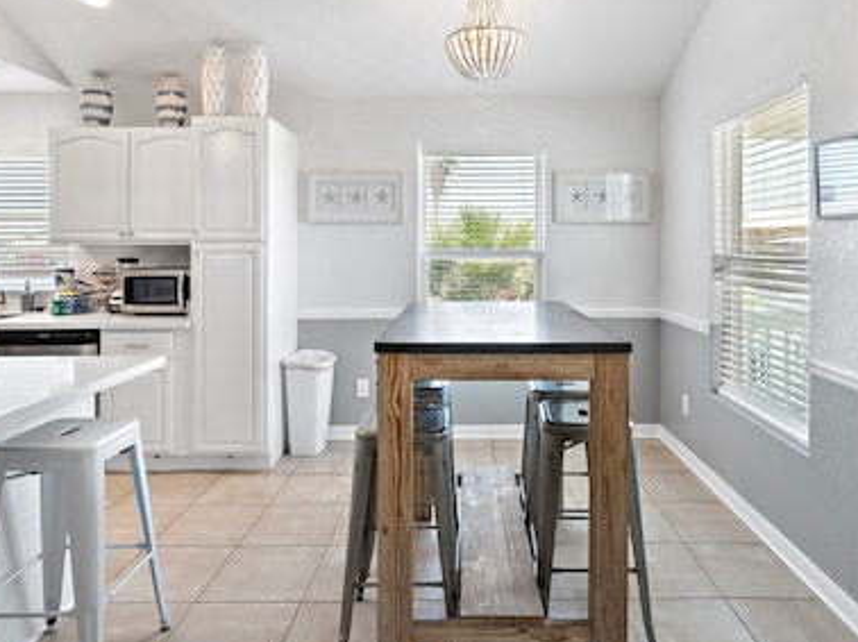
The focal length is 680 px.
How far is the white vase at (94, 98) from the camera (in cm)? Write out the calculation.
Edge pixels: (95, 70), (95, 126)
Actual size ≈ 33.5 cm
Apparent size = 126 - 70 = 56 px
Depth = focal length × actual size / apparent size = 680 × 33.5 / 56 = 406.8 cm
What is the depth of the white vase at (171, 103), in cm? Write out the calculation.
Edge pixels: (171, 74), (171, 126)
Actual size ≈ 31.3 cm
Apparent size = 126 - 74 = 52 px
Depth = focal length × actual size / apparent size = 680 × 31.3 / 52 = 409.3 cm
